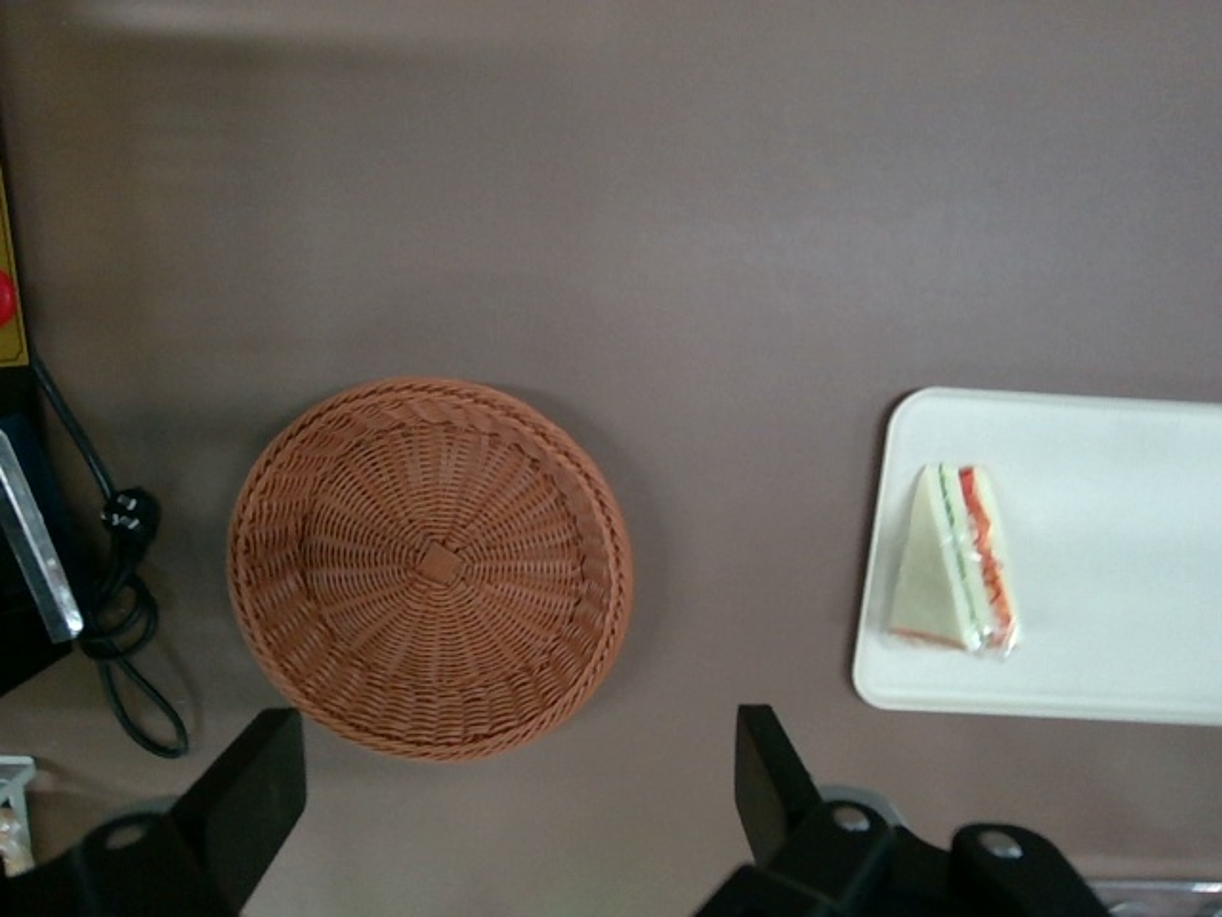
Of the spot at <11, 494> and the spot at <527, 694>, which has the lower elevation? spot at <527, 694>
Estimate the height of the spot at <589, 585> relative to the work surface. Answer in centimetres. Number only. 2.5
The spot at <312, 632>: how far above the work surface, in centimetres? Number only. 2.4
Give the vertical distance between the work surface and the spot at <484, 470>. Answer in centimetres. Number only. 1.8
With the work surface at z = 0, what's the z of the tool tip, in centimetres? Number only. 41.4
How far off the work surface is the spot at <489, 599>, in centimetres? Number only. 1.7
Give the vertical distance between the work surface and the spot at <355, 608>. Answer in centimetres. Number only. 1.6
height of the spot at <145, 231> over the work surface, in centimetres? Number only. 0.0
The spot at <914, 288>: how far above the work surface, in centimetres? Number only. 0.0
